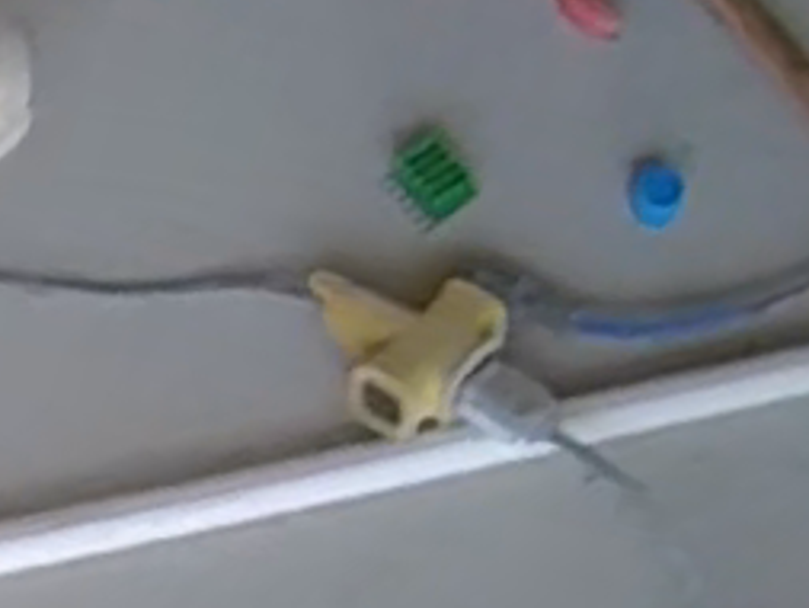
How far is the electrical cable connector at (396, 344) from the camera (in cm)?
101.0
